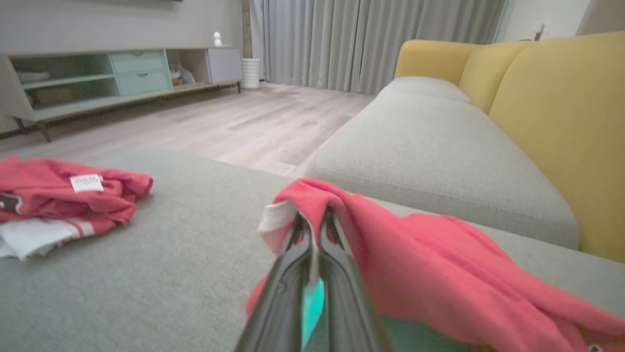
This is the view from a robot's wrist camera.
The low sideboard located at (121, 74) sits one hundred sixty-eight centimetres from the camera.
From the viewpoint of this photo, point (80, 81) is one hundred sixty-one centimetres away.
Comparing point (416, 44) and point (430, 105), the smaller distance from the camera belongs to point (430, 105).
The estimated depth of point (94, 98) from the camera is one hundred sixty-seven centimetres.
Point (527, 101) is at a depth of eighty-four centimetres.
